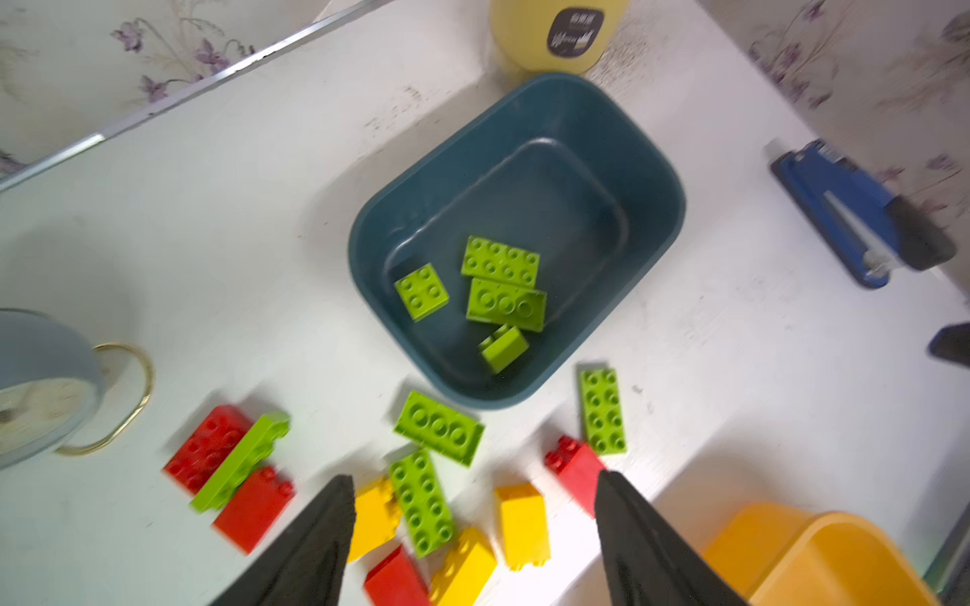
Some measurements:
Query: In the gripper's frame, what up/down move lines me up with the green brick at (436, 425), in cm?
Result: Down by 11.2 centimeters
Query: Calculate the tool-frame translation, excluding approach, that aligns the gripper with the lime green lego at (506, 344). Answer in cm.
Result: Right by 2.4 centimeters, then down by 5.6 centimeters
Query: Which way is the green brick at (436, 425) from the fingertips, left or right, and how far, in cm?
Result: Left by 3.0 centimeters
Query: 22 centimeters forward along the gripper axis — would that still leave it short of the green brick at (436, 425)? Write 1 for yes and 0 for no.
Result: 0
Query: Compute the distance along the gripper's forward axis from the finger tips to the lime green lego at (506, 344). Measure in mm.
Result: 153 millimeters
